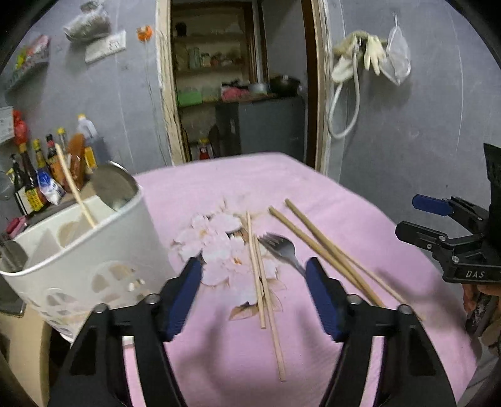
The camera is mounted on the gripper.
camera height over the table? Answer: 6.9 in
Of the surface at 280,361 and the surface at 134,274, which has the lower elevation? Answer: The surface at 280,361
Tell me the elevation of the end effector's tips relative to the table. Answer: 2.8 in
